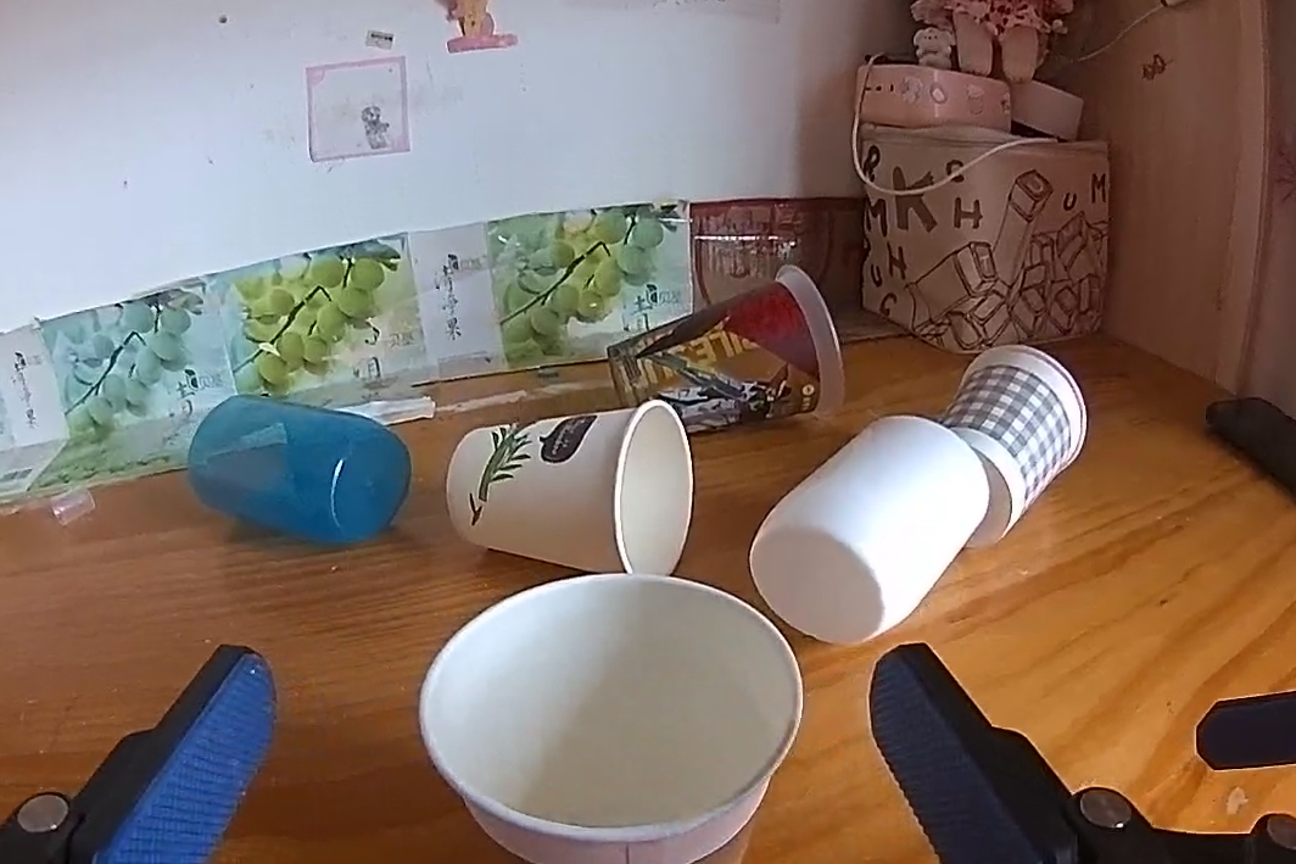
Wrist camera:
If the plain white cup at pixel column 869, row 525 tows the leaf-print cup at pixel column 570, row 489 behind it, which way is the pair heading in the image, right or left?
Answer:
Right
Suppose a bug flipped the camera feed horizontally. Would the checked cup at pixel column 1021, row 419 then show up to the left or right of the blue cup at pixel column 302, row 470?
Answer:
Left
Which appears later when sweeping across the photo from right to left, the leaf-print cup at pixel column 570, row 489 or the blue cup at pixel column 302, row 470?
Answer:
The blue cup
